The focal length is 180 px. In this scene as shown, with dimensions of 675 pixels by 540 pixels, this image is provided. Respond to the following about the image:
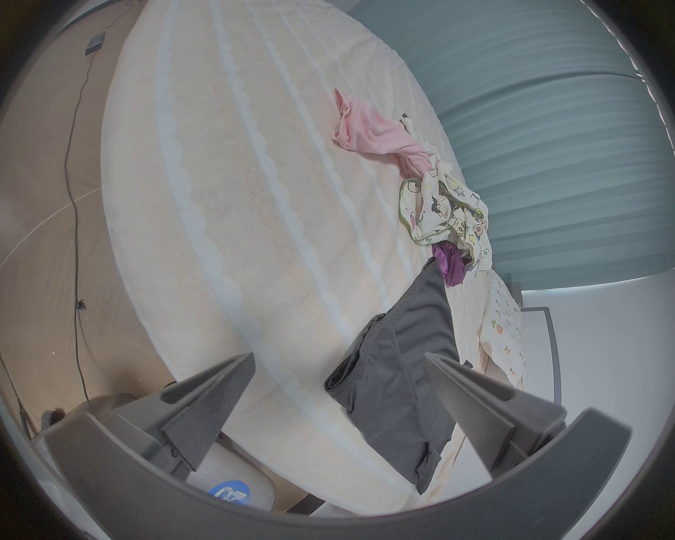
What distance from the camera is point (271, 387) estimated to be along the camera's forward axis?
5.10 inches

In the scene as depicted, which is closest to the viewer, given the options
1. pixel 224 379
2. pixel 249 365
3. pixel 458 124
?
pixel 224 379

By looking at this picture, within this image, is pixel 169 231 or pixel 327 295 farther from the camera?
pixel 327 295

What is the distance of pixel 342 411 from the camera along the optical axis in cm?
16.9

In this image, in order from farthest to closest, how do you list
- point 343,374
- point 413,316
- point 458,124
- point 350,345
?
1. point 458,124
2. point 413,316
3. point 350,345
4. point 343,374

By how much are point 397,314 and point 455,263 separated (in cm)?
20.1

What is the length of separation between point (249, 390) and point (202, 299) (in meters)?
0.079

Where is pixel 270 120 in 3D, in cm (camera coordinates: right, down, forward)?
(-6.8, -15.3, 14.8)

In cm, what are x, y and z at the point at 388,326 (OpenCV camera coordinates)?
(6.7, 7.3, 22.6)

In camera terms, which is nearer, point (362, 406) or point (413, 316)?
point (362, 406)

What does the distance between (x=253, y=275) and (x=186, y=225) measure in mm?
60

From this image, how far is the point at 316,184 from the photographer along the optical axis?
181mm

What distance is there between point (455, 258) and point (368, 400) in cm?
30.7

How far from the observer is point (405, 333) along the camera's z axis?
9.95 inches

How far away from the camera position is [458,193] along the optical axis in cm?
31.8

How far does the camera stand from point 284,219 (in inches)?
6.05

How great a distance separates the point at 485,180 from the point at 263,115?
163.8 centimetres

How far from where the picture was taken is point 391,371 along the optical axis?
0.217 m

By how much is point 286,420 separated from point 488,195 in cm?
174.0

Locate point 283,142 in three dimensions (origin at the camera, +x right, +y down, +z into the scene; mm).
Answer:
(-54, -129, 158)

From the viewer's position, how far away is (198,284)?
0.347 ft

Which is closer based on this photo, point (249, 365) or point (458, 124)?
point (249, 365)

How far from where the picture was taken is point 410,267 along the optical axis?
285mm
